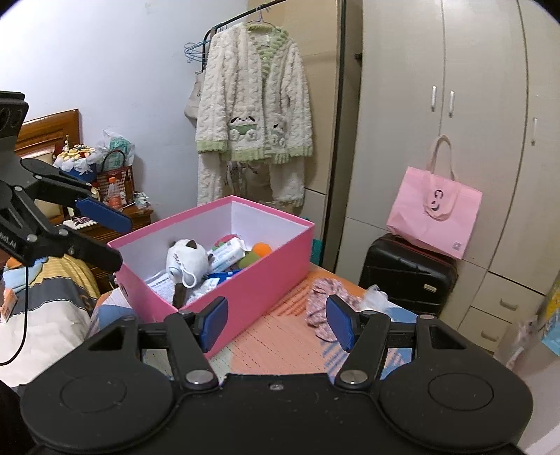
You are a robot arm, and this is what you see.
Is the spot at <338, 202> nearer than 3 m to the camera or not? yes
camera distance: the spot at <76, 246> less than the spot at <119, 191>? yes
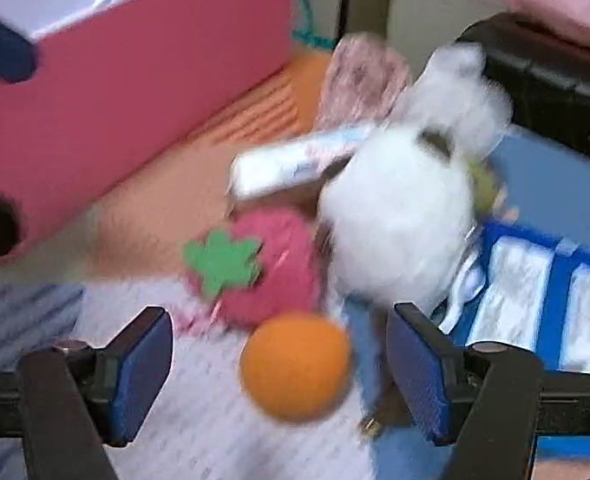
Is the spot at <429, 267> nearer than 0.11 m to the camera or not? no
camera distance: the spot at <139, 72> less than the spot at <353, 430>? no
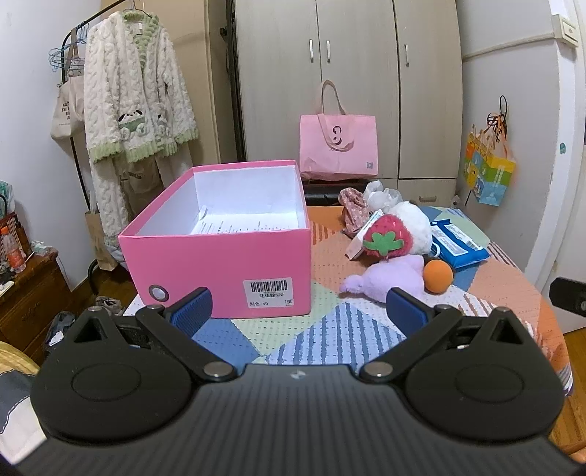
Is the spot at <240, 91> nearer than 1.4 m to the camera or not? yes
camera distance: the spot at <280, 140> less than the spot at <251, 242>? no
